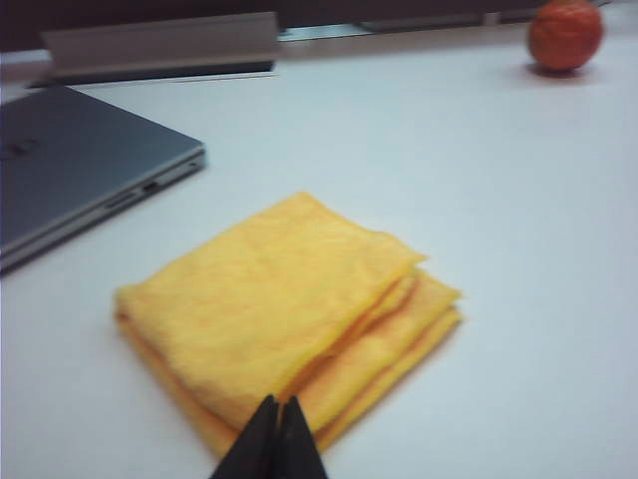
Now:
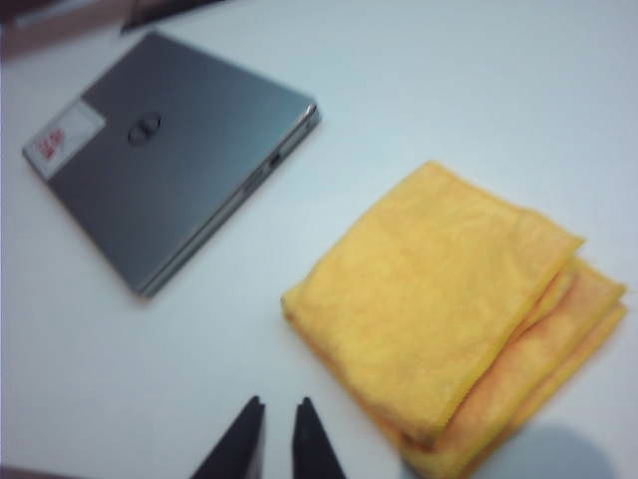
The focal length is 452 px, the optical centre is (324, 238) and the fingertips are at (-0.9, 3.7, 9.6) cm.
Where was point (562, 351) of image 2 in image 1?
[402, 345]
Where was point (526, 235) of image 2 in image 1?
[377, 248]
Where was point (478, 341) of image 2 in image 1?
[319, 325]
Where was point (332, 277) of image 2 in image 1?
[181, 275]
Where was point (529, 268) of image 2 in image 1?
[376, 271]
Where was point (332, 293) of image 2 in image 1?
[177, 286]
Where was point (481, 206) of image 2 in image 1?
[342, 228]
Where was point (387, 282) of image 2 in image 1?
[238, 282]
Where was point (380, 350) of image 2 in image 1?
[215, 336]
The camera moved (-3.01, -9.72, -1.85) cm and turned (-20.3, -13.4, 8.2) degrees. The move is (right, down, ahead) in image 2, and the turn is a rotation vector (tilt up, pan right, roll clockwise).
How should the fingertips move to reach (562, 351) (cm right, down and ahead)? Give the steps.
Same point in image 1: (402, 345)
Lens distortion: small
With the camera's turn undone = (402, 345) rotated by (20.3, 13.4, -8.2) degrees = (520, 163)
Parallax in y = 163 − 351 = -188 px
Pixels from centre = 163 − 238 = -75 px
Depth = (focal length × move down − pixels from centre × move ahead) / parallax = (452 × (-9.72) − (-75) × (-1.85)) / (-188) = (-4393.44 − 138.75) / (-188) = -4532.19 / (-188) = 24.1 cm
Right of the camera = (x − centre x) × depth / focal length = (562 − 324) × 24.1 / 452 = 12.7 cm
Down from the camera = (y − centre y) × depth / focal length = (351 − 238) × 24.1 / 452 = 6.0 cm
From the fingertips = (right, down, depth) − fingertips = (12.7, 6.0, 24.1) − (-0.9, 3.7, 9.6) = (13.6, 2.3, 14.5) cm
Between the fingers? no
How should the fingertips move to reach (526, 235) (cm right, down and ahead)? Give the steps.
Same point in image 1: (377, 248)
Lens distortion: small
With the camera's turn undone = (377, 248) rotated by (20.3, 13.4, -8.2) degrees = (486, 60)
Parallax in y = 60 − 235 = -175 px
Pixels from centre = 60 − 238 = -178 px
Depth = (focal length × move down − pixels from centre × move ahead) / parallax = (452 × (-9.72) − (-178) × (-1.85)) / (-175) = (-4393.44 − 329.3) / (-175) = -4722.74 / (-175) = 27.0 cm
Right of the camera = (x − centre x) × depth / focal length = (526 − 324) × 27.0 / 452 = 12.1 cm
Down from the camera = (y − centre y) × depth / focal length = (235 − 238) × 27.0 / 452 = -0.2 cm
From the fingertips = (right, down, depth) − fingertips = (12.1, -0.2, 27.0) − (-0.9, 3.7, 9.6) = (13.0, -3.9, 17.4) cm
Between the fingers? no
